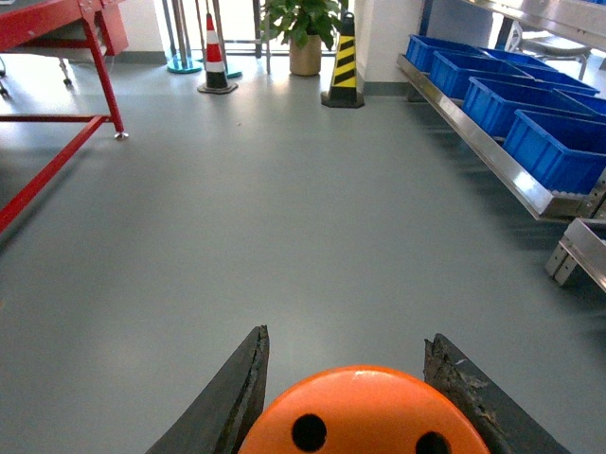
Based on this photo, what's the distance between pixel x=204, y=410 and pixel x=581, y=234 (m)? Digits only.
1.475
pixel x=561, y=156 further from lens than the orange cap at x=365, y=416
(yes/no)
Yes.
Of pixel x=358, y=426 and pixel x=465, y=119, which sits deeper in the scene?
pixel x=465, y=119
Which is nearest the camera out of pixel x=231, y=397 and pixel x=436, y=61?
pixel x=231, y=397
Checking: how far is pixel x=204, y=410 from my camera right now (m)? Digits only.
0.074
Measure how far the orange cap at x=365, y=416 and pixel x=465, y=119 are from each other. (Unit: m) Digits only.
2.132
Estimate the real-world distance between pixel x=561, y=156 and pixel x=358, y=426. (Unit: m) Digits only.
1.607
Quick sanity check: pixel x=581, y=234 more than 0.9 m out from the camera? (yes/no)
Yes.
